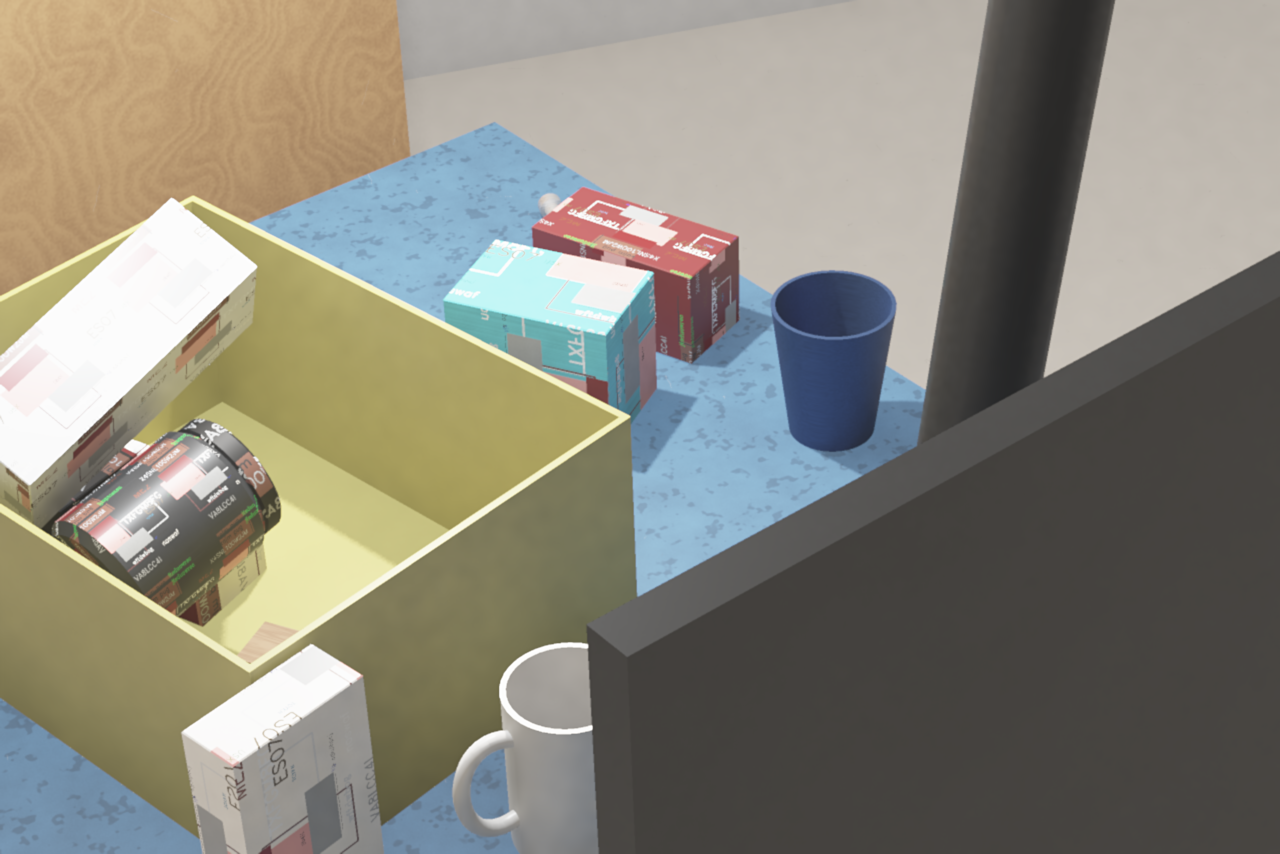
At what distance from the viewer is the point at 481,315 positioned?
1820mm

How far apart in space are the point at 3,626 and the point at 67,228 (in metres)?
0.654

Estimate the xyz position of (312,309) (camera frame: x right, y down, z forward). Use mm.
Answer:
(-216, -78, 1763)

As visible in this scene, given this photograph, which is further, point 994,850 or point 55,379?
point 55,379

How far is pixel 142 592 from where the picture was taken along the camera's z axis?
1.553m

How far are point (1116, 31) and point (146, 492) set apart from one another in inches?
119.30

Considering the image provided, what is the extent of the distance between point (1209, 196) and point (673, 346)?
2.155 metres

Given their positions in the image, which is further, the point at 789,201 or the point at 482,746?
the point at 789,201

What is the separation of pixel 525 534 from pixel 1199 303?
66.6 centimetres

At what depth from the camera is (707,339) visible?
193.6 centimetres

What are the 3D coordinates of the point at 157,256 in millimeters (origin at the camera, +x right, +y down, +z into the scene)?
(-293, -103, 1619)

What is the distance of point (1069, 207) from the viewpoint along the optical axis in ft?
4.213

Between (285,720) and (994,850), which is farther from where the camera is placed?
(285,720)

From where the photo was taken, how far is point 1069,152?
1.261m

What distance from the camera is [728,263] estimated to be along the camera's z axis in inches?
75.85

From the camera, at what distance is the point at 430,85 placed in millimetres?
4247

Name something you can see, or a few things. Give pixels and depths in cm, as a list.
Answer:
- mug (540,756): 146.9 cm
- box (116,357): 158.6 cm

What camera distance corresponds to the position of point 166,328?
160.0cm
